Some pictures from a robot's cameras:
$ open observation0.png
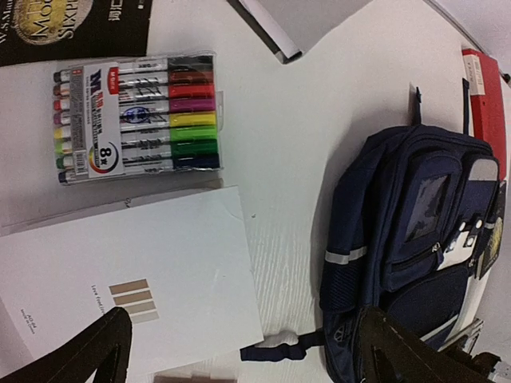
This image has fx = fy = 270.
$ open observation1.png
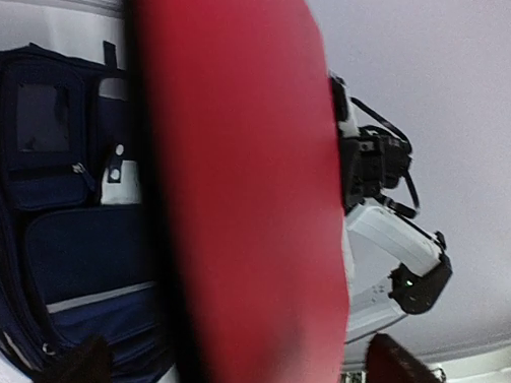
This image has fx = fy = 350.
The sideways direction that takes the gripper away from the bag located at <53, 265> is right.
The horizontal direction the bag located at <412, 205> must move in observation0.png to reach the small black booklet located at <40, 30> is left.
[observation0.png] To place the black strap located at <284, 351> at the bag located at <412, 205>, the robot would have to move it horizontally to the right in the image.
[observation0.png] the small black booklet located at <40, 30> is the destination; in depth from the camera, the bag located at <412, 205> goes closer
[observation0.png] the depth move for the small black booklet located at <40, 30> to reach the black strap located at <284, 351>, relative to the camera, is farther
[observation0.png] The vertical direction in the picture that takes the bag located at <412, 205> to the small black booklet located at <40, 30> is up.
